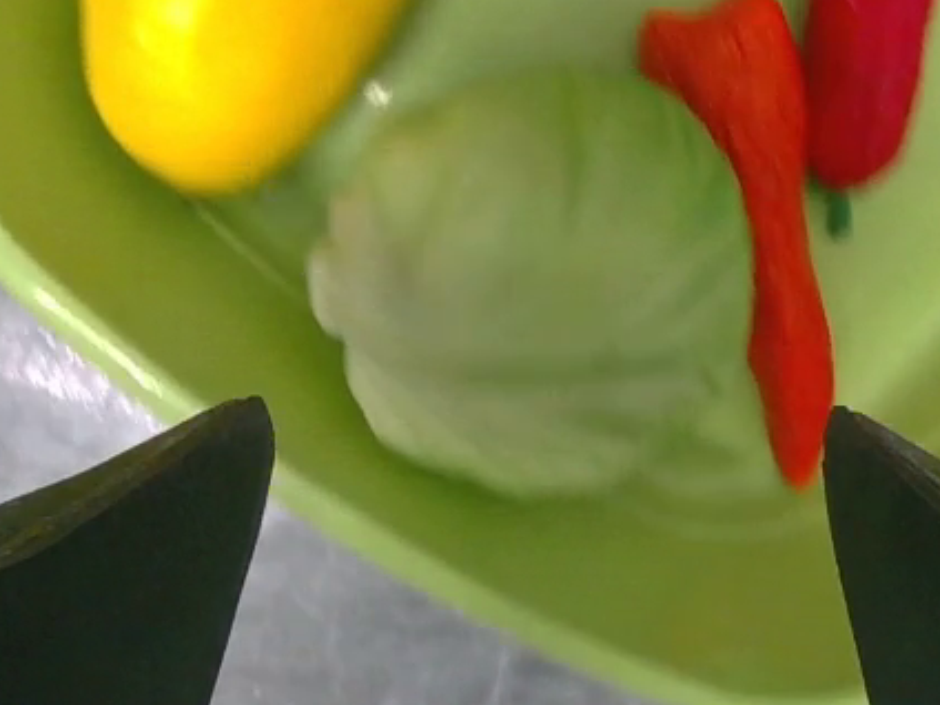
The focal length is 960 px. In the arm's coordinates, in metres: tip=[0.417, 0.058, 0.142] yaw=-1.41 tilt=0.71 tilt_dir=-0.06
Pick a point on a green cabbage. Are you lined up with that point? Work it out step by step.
Green cabbage: pixel (530, 253)
Going straight down, the gripper lands at: (516, 362)
Offset right in the picture ≈ 0.003 m
Offset up in the picture ≈ 0.021 m
Picture right, in the arm's axes = (cos(yaw), sin(yaw)) = (cos(-1.41), sin(-1.41)) = (0.160, -0.987)
Picture up, in the arm's axes = (-sin(yaw), cos(yaw)) = (0.987, 0.160)
Move = offset right × picture right + offset up × picture up = 0.003 × (0.160, -0.987) + 0.021 × (0.987, 0.160) = (0.021, 0.000) m
Target = tip + move = (0.417, 0.058) + (0.021, 0.000) = (0.438, 0.058) m
Length of the move = √(0.021² + 0.000²) = 0.021 m
Lined up (within 0.02 m)? 0.021 ≥ 0.02, so no
